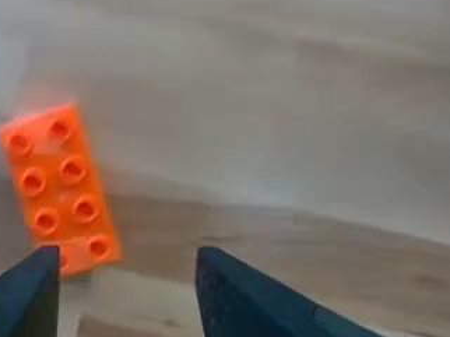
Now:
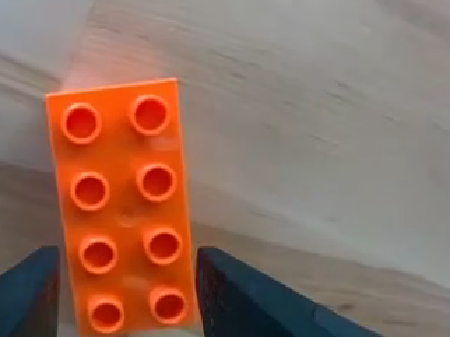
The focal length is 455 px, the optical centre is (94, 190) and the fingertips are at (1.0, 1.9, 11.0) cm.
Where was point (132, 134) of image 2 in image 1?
[51, 143]
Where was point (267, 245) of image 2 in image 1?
[180, 203]
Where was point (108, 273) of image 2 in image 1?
[53, 233]
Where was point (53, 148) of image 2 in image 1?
[7, 160]
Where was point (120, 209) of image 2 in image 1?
[53, 191]
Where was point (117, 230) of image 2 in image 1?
[54, 205]
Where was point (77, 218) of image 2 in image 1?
[28, 202]
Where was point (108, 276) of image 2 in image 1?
[53, 234]
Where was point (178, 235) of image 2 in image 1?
[93, 201]
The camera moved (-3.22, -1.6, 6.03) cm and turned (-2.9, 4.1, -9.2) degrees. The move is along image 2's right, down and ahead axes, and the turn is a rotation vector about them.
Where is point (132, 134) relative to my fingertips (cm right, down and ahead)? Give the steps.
Match in image 1: (51, 143)
Lens distortion: small
With the camera's turn undone = (51, 143) rotated by (2.9, -4.1, 9.2) degrees = (28, 110)
Parallax in x = 28 - 132 = -104 px
Pixels from centre = 28 - 94 = -66 px
Depth = (focal length × move right - pixels from centre × move ahead) / parallax = (455 × (-3.22) - (-66) × 6.03) / (-104) = (-1465.1 - (-397.98)) / (-104) = -1067.12 / (-104) = 10.3 cm
Right of the camera = (x - centre x) × depth / focal length = (132 - 94) × 10.3 / 455 = 0.9 cm
Down from the camera = (y - centre y) × depth / focal length = (134 - 190) × 10.3 / 455 = -1.3 cm
Offset = (right, down, depth) - fingertips = (0.9, -1.3, 10.3) - (1.0, 1.9, 11.0) = (-0.1, -3.2, -0.7) cm
If I closed now, would that point be between the fingertips? no
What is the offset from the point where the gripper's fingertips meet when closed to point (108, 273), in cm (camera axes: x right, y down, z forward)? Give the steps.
Match in image 1: (53, 233)
Lens distortion: small
With the camera's turn undone = (53, 233) rotated by (2.9, -4.1, 9.2) degrees = (16, 200)
Parallax in x = 16 - 108 = -92 px
Pixels from centre = 16 - 94 = -78 px
Depth = (focal length × move right - pixels from centre × move ahead) / parallax = (455 × (-3.22) - (-78) × 6.03) / (-92) = (-1465.1 - (-470.34)) / (-92) = -994.76 / (-92) = 10.8 cm
Right of the camera = (x - centre x) × depth / focal length = (108 - 94) × 10.8 / 455 = 0.3 cm
Down from the camera = (y - centre y) × depth / focal length = (273 - 190) × 10.8 / 455 = 2.0 cm
Offset = (right, down, depth) - fingertips = (0.3, 2.0, 10.8) - (1.0, 1.9, 11.0) = (-0.7, 0.1, -0.2) cm
If I closed now, would that point be between the fingertips? yes
